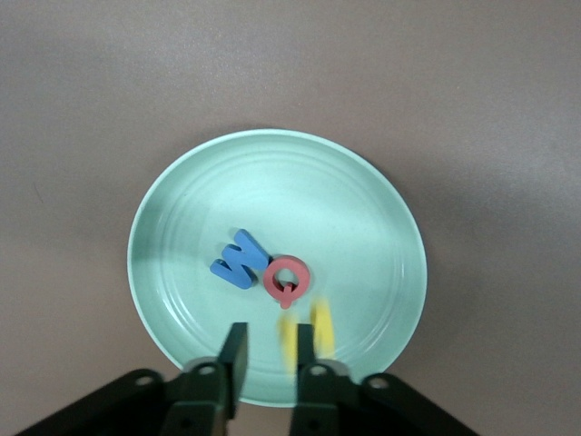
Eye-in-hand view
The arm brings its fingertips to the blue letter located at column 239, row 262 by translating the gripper 28 mm to the left, 26 mm up and 88 mm forward.
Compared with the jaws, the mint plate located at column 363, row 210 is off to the right.
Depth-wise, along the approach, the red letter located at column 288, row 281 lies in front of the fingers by 94 mm.
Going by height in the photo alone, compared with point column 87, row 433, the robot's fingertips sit higher.
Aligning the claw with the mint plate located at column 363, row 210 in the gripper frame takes 57 mm to the right and 63 mm up.
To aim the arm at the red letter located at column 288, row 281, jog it 6 mm to the right and 11 mm up.
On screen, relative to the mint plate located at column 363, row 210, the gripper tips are lower.
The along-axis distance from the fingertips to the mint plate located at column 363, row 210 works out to 79 mm.
